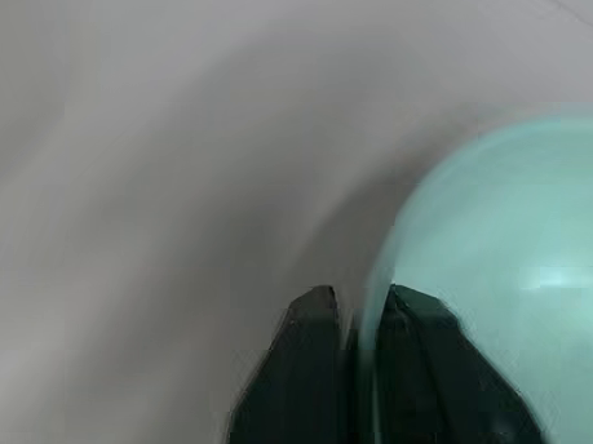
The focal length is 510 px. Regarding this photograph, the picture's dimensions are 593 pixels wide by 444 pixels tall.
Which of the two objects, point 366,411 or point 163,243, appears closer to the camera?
point 366,411

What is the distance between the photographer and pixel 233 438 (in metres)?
0.060

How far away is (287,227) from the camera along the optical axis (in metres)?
0.149

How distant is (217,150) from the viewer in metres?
0.153

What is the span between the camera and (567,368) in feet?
0.420

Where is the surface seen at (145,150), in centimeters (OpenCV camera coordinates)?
(-4.3, -2.0, 14.8)

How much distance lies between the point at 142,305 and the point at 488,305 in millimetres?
87

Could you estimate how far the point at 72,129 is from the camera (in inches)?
5.71

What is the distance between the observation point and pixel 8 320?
0.403ft

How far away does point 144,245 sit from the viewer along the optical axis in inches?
5.40

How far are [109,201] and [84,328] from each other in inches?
1.37

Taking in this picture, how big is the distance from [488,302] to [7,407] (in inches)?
4.58

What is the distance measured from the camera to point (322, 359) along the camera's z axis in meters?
0.067

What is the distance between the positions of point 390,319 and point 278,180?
8.5 cm

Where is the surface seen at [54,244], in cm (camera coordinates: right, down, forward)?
(-6.2, 0.6, 13.2)

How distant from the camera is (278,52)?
17.3 centimetres

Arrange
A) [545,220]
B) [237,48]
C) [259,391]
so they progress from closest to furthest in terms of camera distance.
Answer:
1. [259,391]
2. [545,220]
3. [237,48]

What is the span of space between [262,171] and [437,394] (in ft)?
0.335

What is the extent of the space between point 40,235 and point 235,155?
58 mm

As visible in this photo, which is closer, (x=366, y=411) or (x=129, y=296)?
(x=366, y=411)

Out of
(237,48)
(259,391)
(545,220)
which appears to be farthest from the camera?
(237,48)

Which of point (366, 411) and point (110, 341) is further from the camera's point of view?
point (110, 341)

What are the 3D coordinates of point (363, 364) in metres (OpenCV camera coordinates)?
(0.010, 0.022, 0.078)
